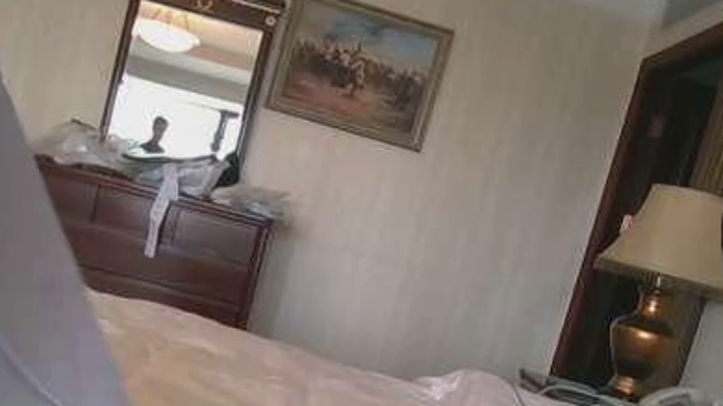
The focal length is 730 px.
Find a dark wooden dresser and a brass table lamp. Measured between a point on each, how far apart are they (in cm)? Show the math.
Dark wooden dresser: at (206, 266), depth ≈ 322.3 cm
Brass table lamp: at (672, 247), depth ≈ 231.0 cm
Offset in the image plane ≈ 163.7 cm
Depth offset = 322.3 - 231.0 = 91.3 cm
Distance = sqrt(offset in the image plane^2 + depth offset^2) = sqrt(163.7^2 + 91.3^2) = 187.4 cm
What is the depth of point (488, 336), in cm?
381.8
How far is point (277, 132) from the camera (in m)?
3.651
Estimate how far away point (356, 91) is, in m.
3.629
